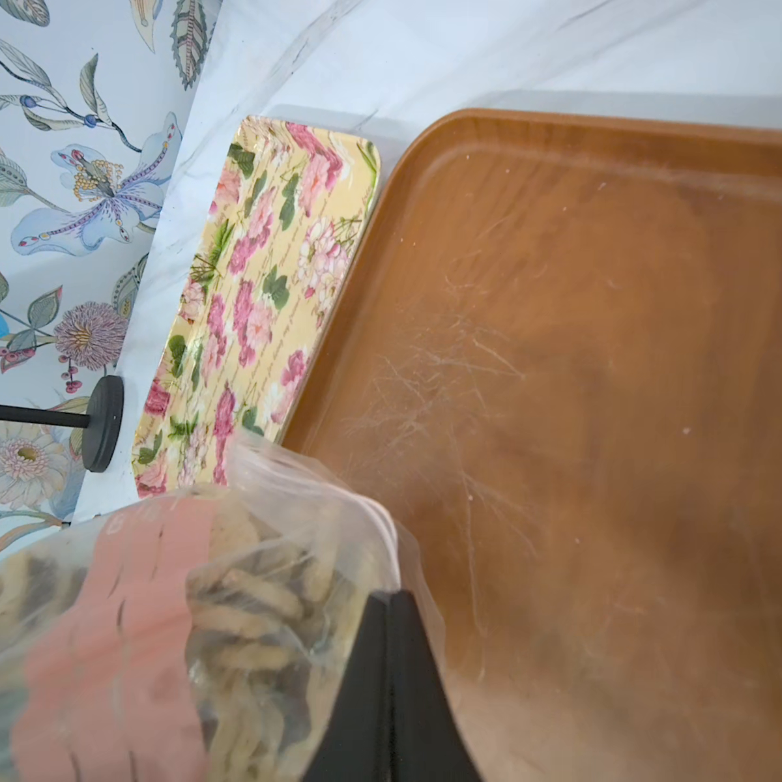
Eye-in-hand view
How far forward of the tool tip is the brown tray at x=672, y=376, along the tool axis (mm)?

Depth-wise, along the approach, the brown tray lies in front of the fingers by 38 millimeters.

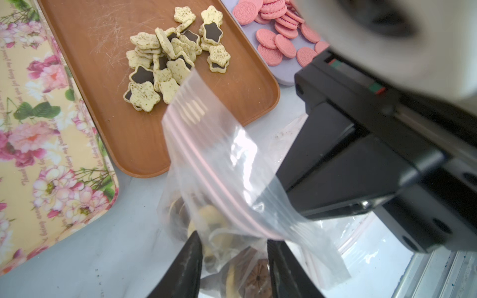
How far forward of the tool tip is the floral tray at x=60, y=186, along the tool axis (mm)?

Depth-wise, along the approach, the floral tray at x=60, y=186 lies in front of the fingers by 64 millimeters.

